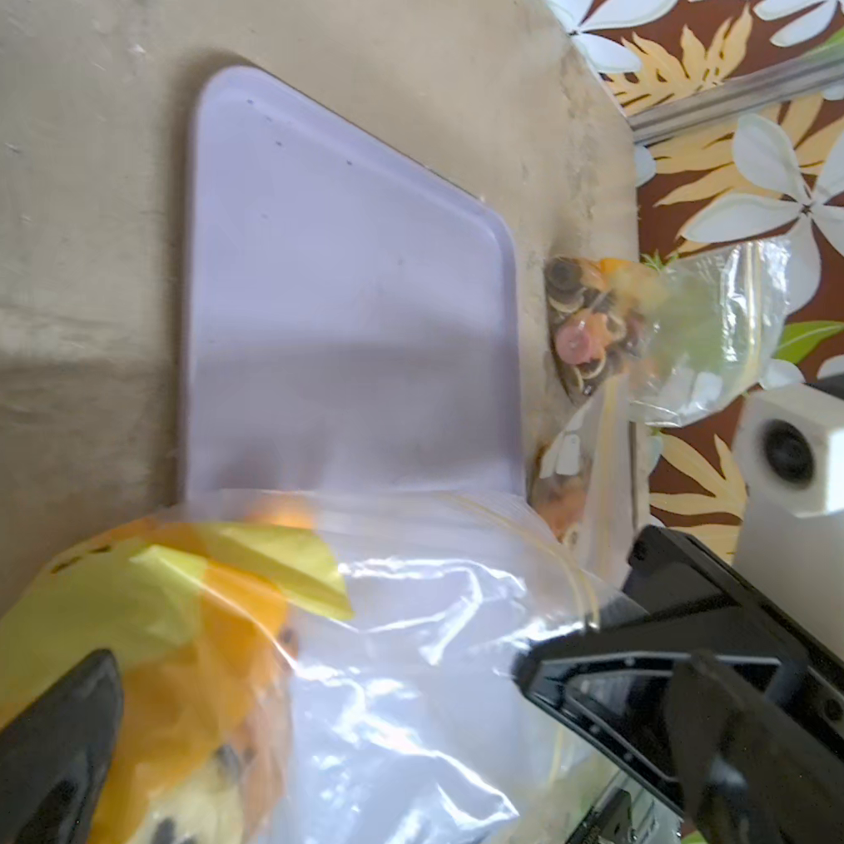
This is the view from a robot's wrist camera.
* **tool tip to the ziploc bag at (313, 631):** 0.06 meters
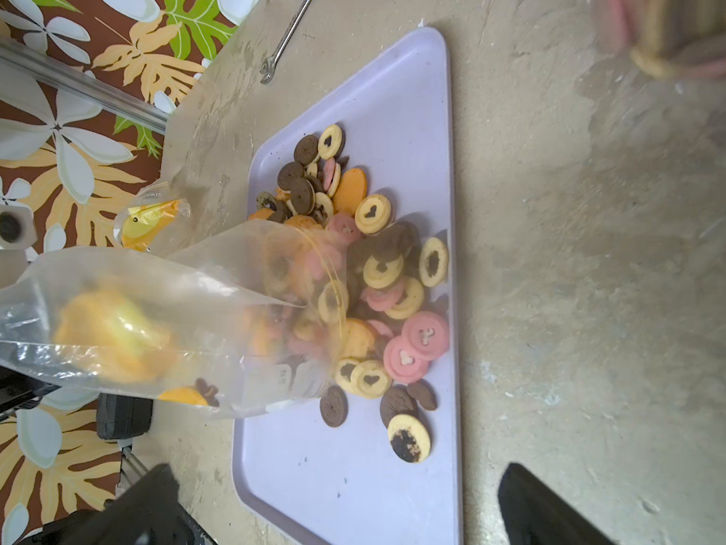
* **tool tip to the tray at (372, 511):** 0.18 meters
